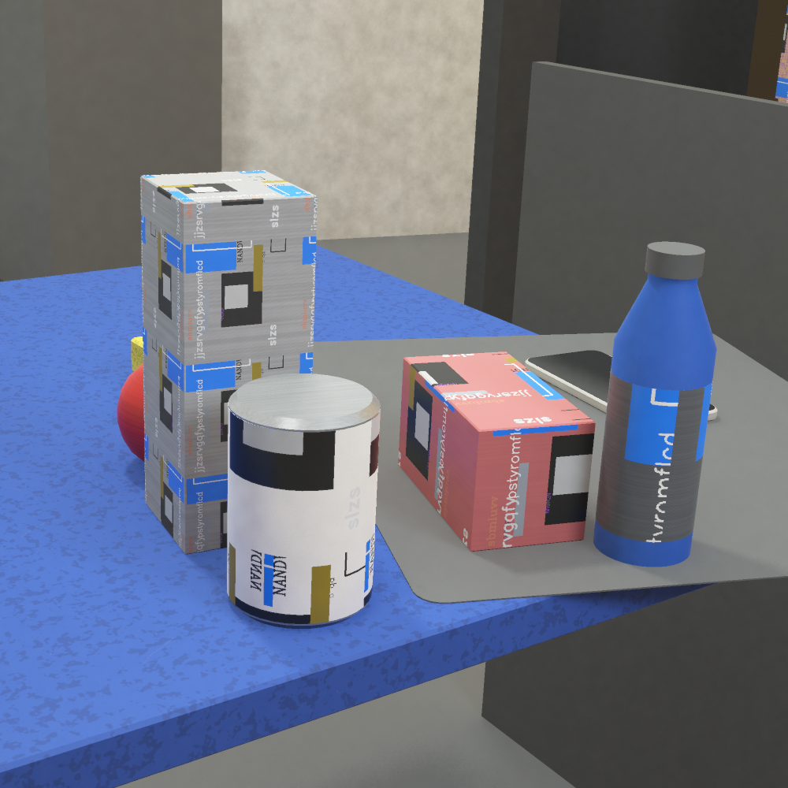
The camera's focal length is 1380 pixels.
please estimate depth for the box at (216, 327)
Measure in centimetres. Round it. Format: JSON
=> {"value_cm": 71}
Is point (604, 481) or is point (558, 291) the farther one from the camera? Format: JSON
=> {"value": "point (558, 291)"}
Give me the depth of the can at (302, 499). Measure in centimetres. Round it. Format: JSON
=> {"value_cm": 65}
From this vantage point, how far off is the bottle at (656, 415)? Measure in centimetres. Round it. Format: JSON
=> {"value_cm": 73}
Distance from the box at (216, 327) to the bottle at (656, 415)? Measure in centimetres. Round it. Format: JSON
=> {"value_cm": 24}
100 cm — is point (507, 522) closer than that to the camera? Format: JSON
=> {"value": true}
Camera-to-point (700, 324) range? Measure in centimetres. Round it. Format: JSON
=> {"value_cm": 73}
